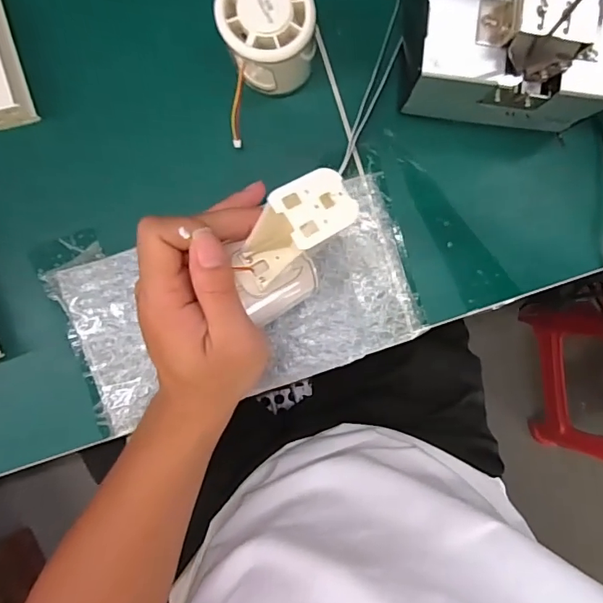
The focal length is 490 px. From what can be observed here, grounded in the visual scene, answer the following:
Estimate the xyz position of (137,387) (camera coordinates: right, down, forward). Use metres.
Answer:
(-0.107, 0.060, 0.357)

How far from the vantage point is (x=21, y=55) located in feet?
1.177

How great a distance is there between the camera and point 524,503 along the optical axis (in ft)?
2.633

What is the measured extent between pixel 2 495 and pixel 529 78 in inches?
47.51

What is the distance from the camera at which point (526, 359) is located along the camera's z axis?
0.980 m

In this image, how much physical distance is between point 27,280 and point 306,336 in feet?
0.632

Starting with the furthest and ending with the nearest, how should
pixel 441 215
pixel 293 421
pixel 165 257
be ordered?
pixel 293 421 > pixel 441 215 > pixel 165 257

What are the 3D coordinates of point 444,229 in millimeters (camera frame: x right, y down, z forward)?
(108, -53, 344)

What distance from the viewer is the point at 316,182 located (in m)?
0.202

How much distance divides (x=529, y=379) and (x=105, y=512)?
0.902m

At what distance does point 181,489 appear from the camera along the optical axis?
32.9 centimetres

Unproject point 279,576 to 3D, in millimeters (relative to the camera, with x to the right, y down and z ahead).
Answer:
(-10, 182, 326)

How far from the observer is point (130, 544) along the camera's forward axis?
1.039 ft

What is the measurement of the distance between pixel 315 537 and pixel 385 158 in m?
0.271

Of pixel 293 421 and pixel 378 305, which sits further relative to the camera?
pixel 293 421

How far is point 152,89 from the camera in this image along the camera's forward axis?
0.359 m

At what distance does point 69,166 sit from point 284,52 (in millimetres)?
173

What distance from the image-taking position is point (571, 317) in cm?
88.0

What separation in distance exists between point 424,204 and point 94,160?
0.234 meters

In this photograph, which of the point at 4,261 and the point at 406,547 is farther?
the point at 4,261

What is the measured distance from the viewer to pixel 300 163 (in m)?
0.350

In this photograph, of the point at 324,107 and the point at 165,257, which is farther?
the point at 324,107

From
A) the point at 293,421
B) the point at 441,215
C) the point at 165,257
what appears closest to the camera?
the point at 165,257
